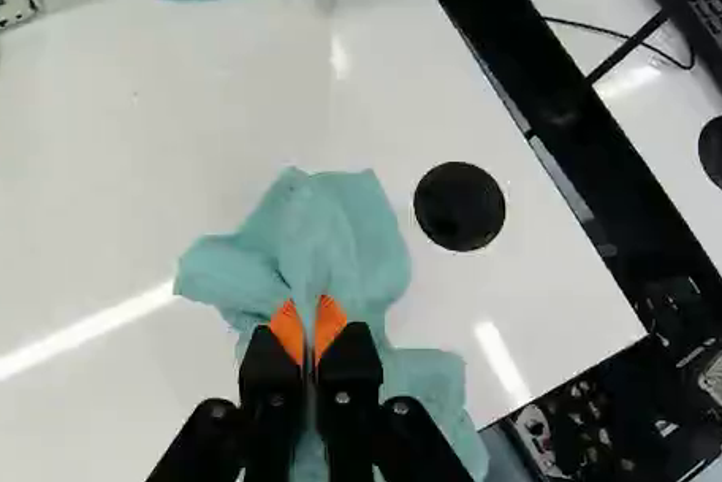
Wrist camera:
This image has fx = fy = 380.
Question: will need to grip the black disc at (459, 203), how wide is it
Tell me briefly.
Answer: Width-wise, the black disc at (459, 203) comes in at 3.5 inches.

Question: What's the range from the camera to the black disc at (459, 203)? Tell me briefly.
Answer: The range from the camera to the black disc at (459, 203) is 14.5 inches.

